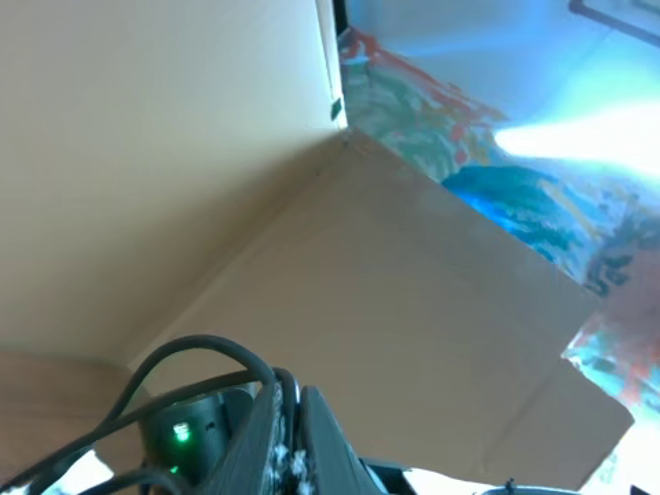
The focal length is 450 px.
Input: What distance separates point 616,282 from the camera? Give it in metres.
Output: About 2.142 m.
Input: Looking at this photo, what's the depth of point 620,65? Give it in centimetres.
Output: The depth is 224.8 cm.
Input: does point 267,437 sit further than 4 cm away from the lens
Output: yes
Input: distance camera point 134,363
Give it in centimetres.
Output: It's 96.8 cm away.
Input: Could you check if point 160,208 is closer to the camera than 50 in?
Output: yes
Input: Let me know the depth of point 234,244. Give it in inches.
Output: About 38.7 in.
